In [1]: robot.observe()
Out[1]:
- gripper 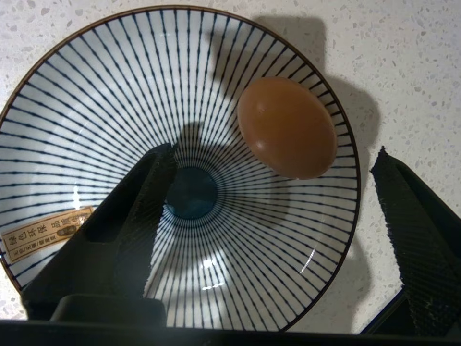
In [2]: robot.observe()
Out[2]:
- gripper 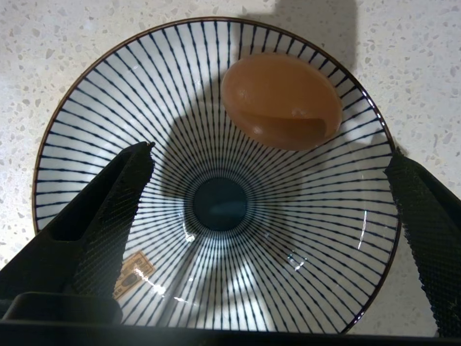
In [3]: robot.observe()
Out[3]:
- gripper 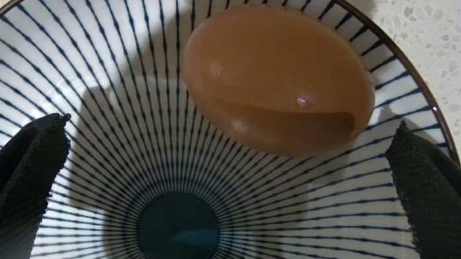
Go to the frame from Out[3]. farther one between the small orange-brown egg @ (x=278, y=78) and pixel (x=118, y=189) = pixel (x=118, y=189)
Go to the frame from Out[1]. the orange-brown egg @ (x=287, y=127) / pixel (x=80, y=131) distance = 4.1 inches
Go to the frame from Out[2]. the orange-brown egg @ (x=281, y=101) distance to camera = 5.4 inches
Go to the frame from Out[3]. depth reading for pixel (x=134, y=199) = 6.0 inches
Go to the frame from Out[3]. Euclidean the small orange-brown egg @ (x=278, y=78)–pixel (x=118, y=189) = 2.8 inches
